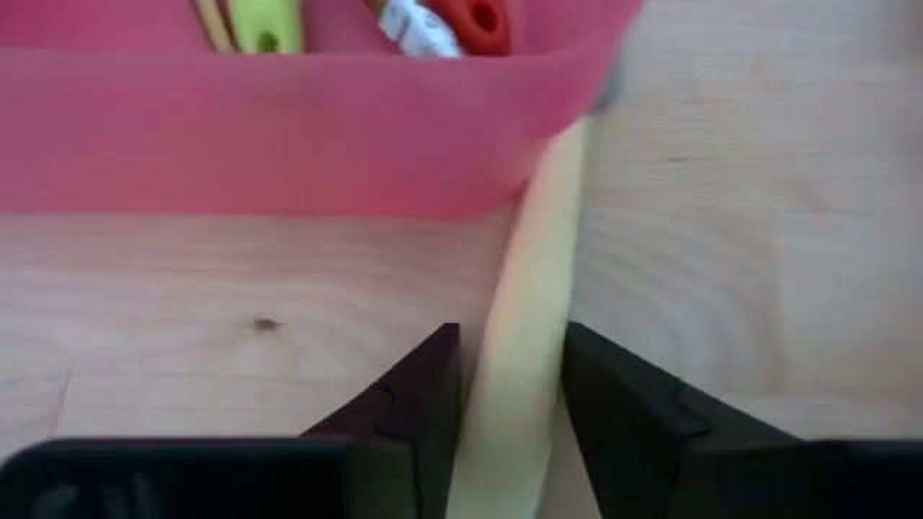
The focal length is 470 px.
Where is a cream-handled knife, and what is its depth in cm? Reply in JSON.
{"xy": [528, 353], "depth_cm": 9.1}
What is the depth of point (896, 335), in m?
0.104
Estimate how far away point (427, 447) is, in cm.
6.5
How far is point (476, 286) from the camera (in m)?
0.101
